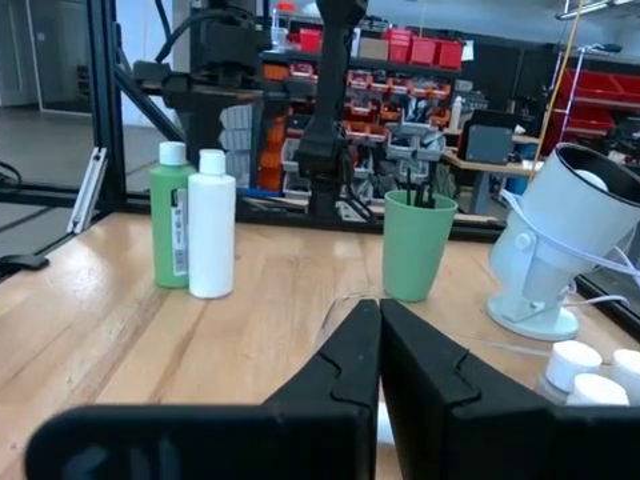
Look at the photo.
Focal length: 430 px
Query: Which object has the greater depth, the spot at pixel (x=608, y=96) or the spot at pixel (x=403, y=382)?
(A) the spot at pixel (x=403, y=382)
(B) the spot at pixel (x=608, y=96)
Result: B
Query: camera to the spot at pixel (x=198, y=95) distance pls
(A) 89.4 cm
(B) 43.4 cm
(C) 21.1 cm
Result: B
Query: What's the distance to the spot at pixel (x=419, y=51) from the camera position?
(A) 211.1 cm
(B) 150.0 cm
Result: A
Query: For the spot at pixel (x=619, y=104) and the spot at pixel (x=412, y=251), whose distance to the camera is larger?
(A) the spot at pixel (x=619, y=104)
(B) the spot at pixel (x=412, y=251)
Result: A
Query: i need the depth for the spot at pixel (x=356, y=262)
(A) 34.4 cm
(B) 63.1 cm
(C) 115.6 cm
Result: B
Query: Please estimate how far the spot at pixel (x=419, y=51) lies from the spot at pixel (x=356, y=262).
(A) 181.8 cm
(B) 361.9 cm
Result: A
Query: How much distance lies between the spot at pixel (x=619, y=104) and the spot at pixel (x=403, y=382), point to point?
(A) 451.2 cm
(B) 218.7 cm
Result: A
